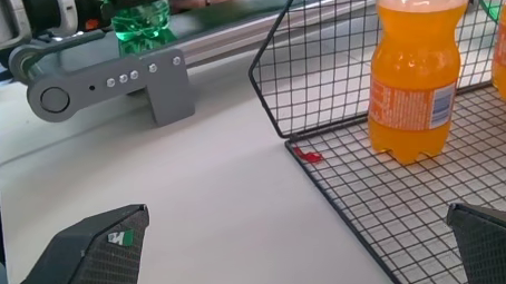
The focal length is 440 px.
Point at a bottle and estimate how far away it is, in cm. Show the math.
Position in the image: (421, 3)
Edges: (383, 38), (457, 47)
Apparent size = sqrt((457 - 383)**2 + (47 - 38)**2) = 75 px
Actual size ~ 5.0 cm
Depth = focal length * actual size / apparent size = 440 * 5.0 / 75 = 29.3 cm
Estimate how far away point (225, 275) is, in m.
0.270
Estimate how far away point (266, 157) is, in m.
0.369
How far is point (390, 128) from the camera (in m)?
0.327
